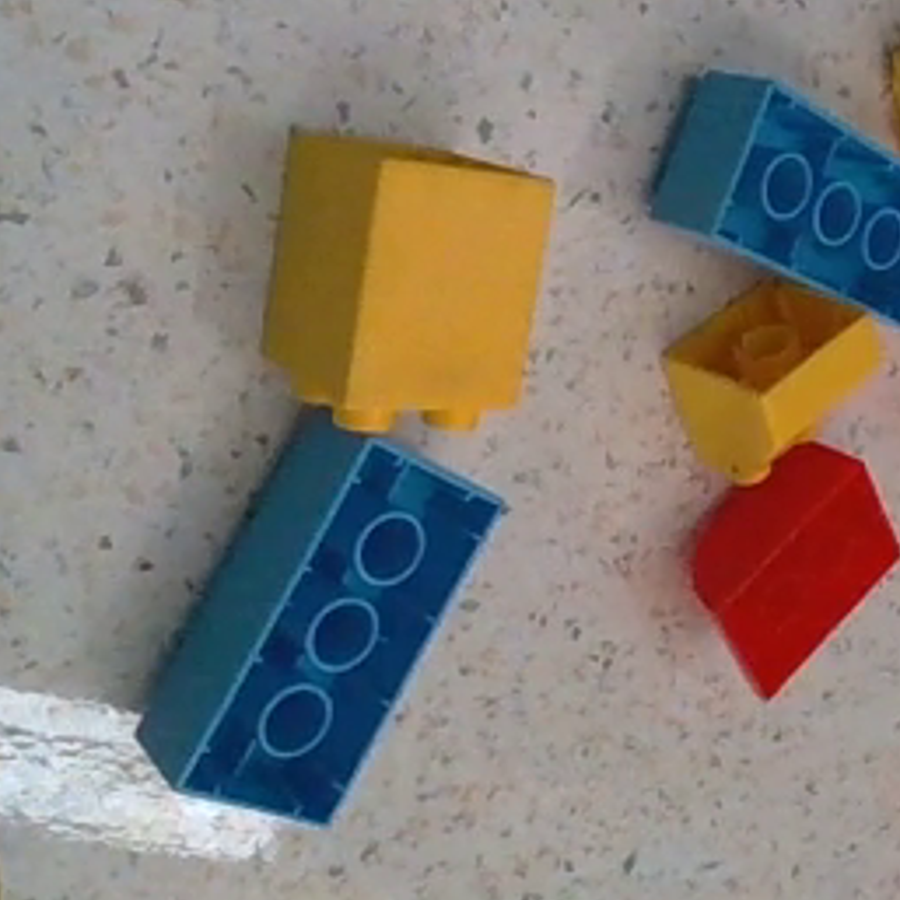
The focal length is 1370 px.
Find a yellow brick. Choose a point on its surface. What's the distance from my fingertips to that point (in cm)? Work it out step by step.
Where the fingertips would meet: pixel (659, 859), depth ~ 9.3 cm
Yellow brick: pixel (411, 274), depth ~ 20.5 cm
Forward = object depth - fingertip depth = 20.5 - 9.3 = 11.2 cm
Right of the fingertips ~ -3.6 cm
Down from the fingertips ~ -4.7 cm
Total distance = sqrt(forward**2 + right**2 + down**2) = sqrt(11.2**2 + (-3.6)**2 + (-4.7)**2) = 12.7 cm
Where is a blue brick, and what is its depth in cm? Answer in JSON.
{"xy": [327, 618], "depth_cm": 23.1}
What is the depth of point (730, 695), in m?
0.324
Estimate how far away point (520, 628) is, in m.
0.278
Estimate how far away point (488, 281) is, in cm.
21.4
